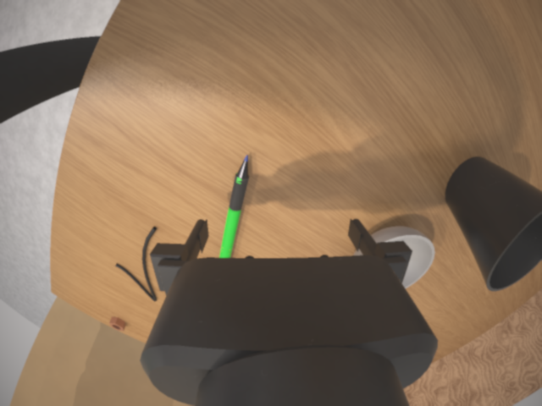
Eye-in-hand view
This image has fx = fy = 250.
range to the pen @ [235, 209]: 20.3 cm
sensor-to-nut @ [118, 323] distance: 34.0 cm
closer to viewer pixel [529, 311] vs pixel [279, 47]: pixel [279, 47]
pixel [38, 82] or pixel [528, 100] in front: pixel [528, 100]
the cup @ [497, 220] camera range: 12.9 cm
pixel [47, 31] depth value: 59.7 cm
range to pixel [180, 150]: 18.4 cm
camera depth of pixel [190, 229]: 23.0 cm
